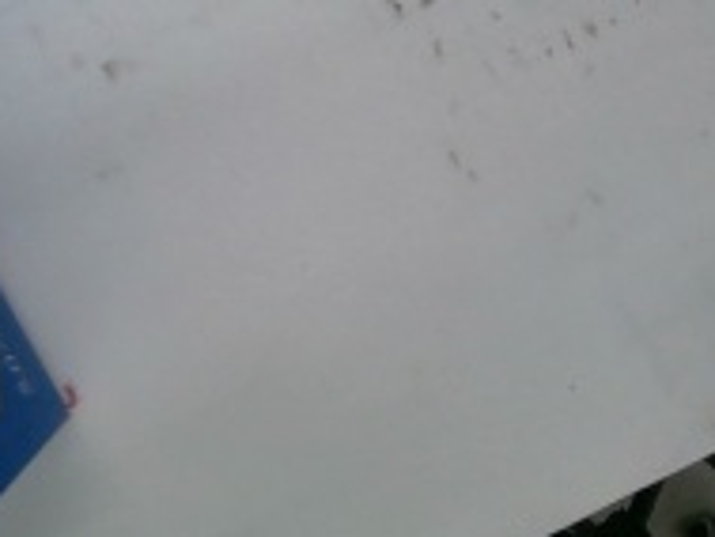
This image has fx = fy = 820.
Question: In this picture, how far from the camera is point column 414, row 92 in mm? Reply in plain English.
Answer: 335 millimeters, roughly.

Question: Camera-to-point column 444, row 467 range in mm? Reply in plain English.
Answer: Estimated at 358 millimeters.

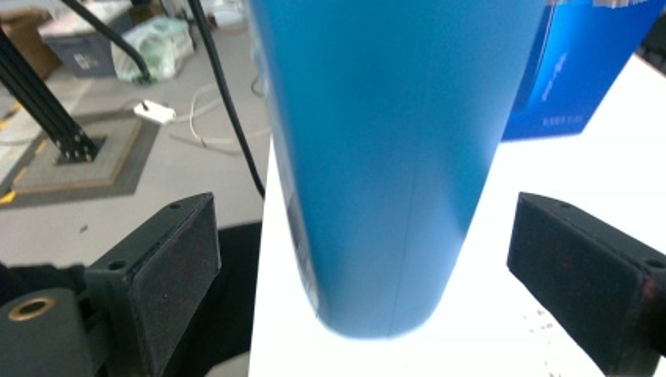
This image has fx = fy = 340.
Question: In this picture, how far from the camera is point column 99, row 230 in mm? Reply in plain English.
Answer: 1247 millimeters, roughly.

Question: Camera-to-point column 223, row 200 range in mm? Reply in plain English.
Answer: Estimated at 1301 millimeters.

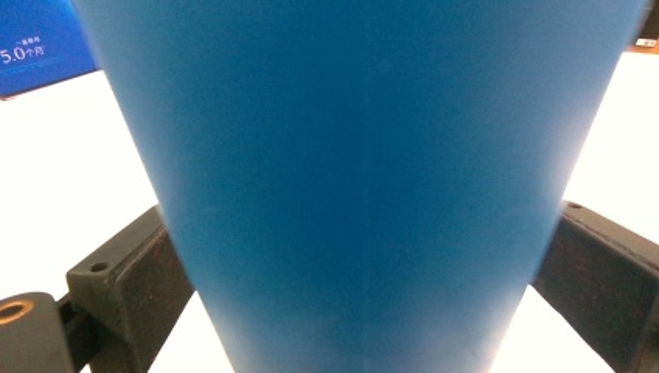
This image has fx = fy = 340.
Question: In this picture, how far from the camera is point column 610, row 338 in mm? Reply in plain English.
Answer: 66 millimeters, roughly.

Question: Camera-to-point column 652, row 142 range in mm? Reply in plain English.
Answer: Estimated at 192 millimeters.

